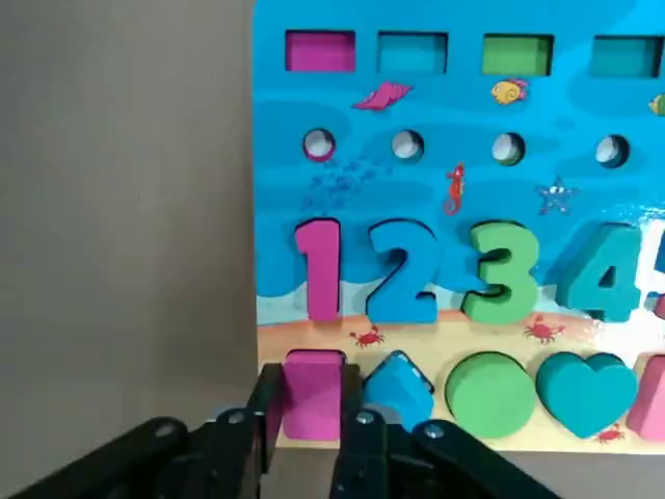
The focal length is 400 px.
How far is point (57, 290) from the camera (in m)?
0.161
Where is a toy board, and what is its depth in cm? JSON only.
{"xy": [460, 156], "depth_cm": 14.6}
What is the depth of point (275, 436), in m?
0.133
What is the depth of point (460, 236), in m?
0.150
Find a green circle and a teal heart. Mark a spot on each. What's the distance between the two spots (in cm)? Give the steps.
Green circle: pixel (490, 392), depth ≈ 15.7 cm
Teal heart: pixel (587, 394), depth ≈ 15.6 cm
Gap in the image plane ≈ 3.8 cm
Depth gap = 15.7 - 15.6 = 0.1 cm
Total distance = sqrt(gap in the image plane^2 + depth gap^2) = sqrt(3.8^2 + 0.1^2) = 3.8 cm
